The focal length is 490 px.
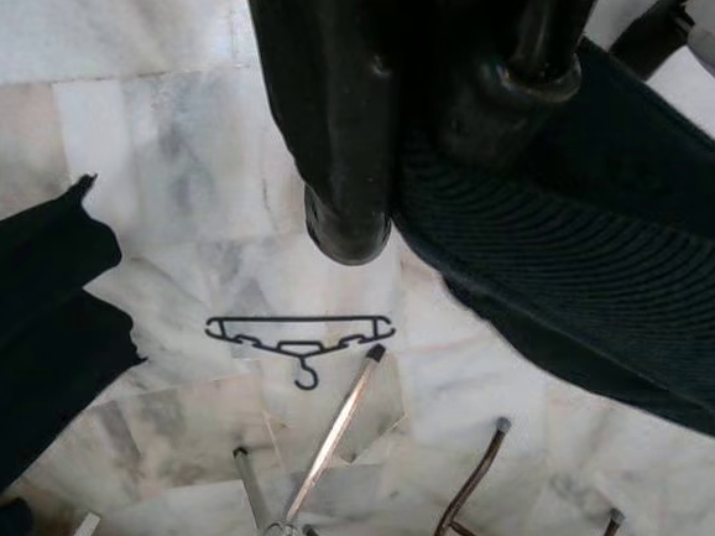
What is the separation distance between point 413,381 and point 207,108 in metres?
0.63

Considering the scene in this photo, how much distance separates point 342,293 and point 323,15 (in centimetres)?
83.5

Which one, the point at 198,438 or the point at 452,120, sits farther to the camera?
the point at 198,438

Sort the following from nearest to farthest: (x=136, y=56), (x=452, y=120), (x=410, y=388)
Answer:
(x=452, y=120), (x=136, y=56), (x=410, y=388)

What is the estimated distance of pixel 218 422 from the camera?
1.08 m

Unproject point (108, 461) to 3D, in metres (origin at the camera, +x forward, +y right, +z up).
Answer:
(1.184, -0.607, -0.471)

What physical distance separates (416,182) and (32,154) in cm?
96.7

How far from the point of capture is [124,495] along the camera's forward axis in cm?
124.1

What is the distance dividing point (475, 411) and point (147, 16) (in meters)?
0.91

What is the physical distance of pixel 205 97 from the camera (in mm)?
755

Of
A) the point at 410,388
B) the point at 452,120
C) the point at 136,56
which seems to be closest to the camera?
the point at 452,120

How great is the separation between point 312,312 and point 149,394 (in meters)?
0.44

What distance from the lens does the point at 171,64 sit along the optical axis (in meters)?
0.74

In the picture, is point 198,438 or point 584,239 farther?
point 198,438

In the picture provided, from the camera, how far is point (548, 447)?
1036 millimetres

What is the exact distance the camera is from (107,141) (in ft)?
2.64

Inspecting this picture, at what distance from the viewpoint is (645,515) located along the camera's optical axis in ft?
3.66

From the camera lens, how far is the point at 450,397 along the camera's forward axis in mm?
989

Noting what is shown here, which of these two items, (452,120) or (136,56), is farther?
(136,56)

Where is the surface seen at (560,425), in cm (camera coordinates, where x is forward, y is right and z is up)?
(100.2, 43.0, -33.2)

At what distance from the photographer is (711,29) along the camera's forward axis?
51.1cm

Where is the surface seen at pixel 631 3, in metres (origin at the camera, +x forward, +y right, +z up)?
(0.641, 0.366, 0.354)

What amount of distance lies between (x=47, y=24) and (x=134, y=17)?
0.14m
